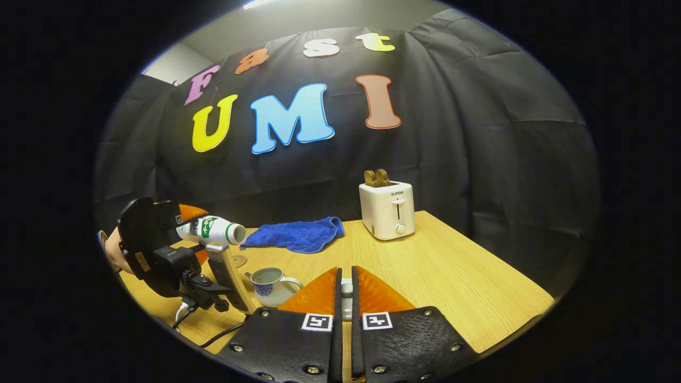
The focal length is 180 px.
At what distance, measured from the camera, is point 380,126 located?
64.9 centimetres

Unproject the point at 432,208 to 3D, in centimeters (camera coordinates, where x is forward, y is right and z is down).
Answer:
(66.0, 39.5, 6.2)

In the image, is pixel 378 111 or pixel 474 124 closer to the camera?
pixel 474 124

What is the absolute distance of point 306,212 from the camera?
0.726m

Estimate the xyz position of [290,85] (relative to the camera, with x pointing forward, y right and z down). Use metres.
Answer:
(0.622, -0.240, -0.592)

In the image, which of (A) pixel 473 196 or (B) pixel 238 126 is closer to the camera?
(A) pixel 473 196

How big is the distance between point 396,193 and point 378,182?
10.8 centimetres

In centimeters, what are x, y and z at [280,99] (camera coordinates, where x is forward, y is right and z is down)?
(63.6, -28.1, -50.6)

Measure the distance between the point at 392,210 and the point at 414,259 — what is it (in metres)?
0.163

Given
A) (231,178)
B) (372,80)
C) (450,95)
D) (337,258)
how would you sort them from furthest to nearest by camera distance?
(231,178), (372,80), (450,95), (337,258)

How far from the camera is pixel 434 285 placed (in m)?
0.228

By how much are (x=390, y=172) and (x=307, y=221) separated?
430mm

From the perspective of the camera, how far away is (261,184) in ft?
2.328

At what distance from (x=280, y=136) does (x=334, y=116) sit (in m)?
0.256

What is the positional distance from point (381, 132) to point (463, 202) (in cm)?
47.3

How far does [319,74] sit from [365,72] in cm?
22.0

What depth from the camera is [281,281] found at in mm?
235

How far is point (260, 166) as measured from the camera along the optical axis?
69.4 centimetres

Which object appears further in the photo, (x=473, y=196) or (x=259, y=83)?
(x=259, y=83)

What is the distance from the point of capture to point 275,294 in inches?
8.78

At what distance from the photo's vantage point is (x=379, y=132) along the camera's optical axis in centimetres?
65.4

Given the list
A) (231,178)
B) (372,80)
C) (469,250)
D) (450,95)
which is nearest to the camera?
(469,250)

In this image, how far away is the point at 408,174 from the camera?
0.680 metres
